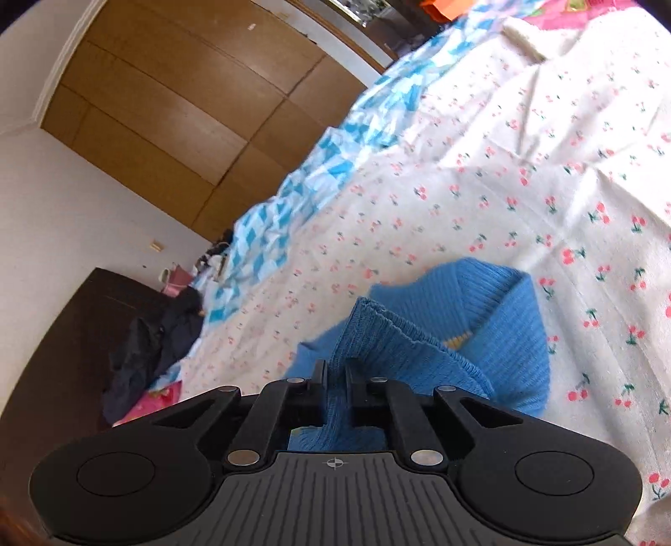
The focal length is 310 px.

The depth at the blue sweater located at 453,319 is 21 centimeters.
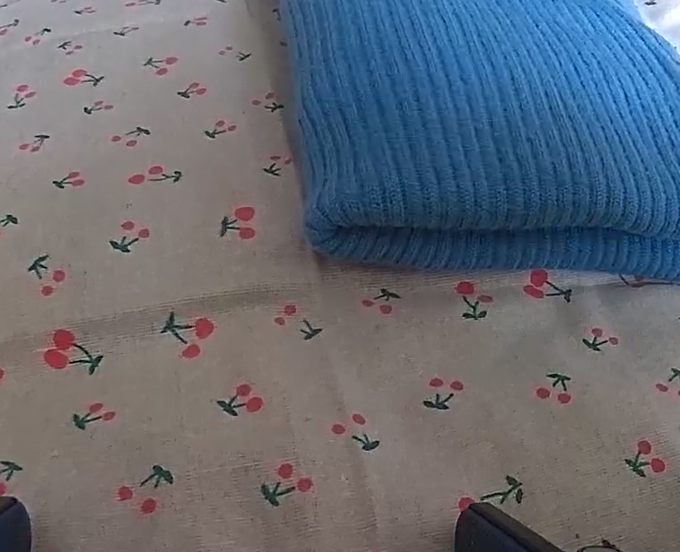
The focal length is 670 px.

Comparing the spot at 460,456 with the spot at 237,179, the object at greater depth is the spot at 237,179.
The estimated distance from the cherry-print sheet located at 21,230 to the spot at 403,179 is 13 centimeters.
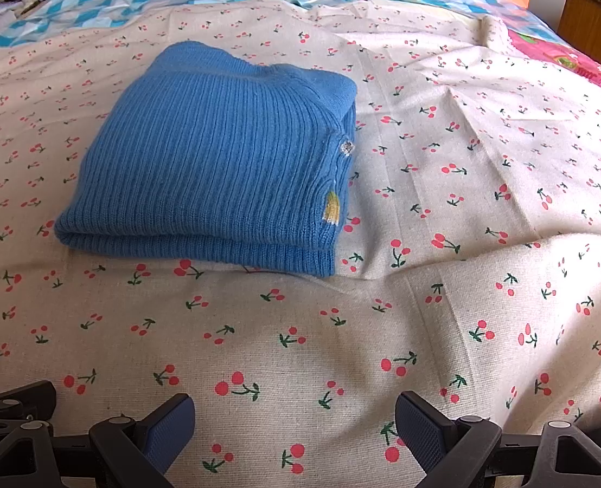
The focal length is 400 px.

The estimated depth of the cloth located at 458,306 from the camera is 19 centimeters.
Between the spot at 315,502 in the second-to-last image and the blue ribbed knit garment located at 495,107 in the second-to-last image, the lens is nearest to the spot at 315,502 in the second-to-last image.
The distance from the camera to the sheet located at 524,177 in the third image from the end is 20 centimeters.
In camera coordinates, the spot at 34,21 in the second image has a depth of 32 centimeters.
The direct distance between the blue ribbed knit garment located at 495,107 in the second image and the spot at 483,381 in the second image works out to 9 centimeters.
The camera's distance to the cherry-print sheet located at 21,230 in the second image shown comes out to 21 centimeters.
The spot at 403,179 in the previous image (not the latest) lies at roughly 19 centimeters from the camera.
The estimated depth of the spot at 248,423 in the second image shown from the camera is 17 centimeters.
